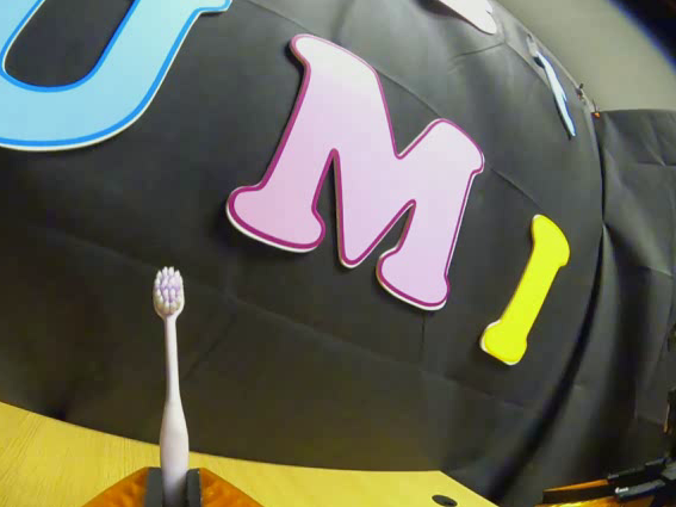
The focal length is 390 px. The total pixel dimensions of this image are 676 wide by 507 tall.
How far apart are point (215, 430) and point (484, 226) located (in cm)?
50.6

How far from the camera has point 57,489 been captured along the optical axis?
203mm

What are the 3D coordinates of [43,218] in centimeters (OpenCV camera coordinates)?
(-27.2, -4.8, 28.4)

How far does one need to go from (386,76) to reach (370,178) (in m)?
0.165

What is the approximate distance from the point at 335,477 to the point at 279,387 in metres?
0.225

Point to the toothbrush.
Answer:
(171,390)

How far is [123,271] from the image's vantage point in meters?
0.333

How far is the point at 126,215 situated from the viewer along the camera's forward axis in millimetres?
326

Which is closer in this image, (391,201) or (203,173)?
(203,173)

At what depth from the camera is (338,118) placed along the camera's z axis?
1.387 ft

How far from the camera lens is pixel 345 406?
1.631ft

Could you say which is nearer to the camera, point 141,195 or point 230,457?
point 141,195

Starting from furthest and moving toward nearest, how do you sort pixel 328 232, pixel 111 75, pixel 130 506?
pixel 328 232 → pixel 111 75 → pixel 130 506

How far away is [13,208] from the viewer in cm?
26.7

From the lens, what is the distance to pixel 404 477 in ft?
1.977

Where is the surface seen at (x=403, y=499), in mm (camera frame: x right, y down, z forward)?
(153, 421, 500)

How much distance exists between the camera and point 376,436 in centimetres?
54.6

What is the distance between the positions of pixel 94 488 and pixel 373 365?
382mm
